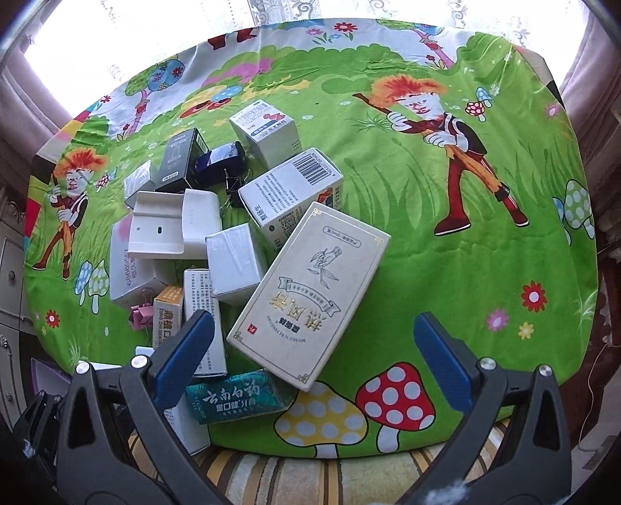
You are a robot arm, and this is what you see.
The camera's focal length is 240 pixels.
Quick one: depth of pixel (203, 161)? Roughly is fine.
21 centimetres.

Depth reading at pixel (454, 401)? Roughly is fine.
6 centimetres.

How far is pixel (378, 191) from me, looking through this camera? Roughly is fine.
20 centimetres.

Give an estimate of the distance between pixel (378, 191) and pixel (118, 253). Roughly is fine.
25 centimetres.

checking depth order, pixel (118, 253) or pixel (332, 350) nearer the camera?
Pixel (332, 350).

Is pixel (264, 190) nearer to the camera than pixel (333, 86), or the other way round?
Pixel (264, 190).

